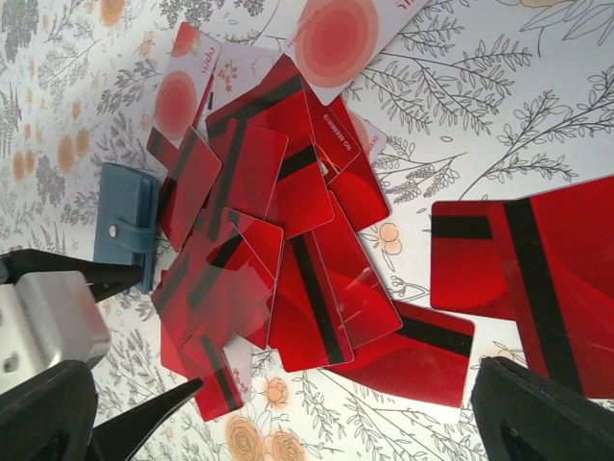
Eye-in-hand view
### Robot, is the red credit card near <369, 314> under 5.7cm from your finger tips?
nope

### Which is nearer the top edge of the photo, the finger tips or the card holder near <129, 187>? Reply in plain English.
The card holder near <129, 187> is closer to the top edge than the finger tips.

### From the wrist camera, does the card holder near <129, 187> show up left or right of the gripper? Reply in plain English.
Relative to my fingers, the card holder near <129, 187> is on my left.

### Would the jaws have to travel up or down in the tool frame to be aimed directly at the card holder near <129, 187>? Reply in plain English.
For pointing at the card holder near <129, 187>, the required vertical shift in the end effector's frame is down.

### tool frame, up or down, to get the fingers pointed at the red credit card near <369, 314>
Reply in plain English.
To aim directly at the red credit card near <369, 314>, the end effector must shift, in its own frame, down.

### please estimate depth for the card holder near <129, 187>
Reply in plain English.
Along the camera's viewing axis, the card holder near <129, 187> is 34.2cm out.

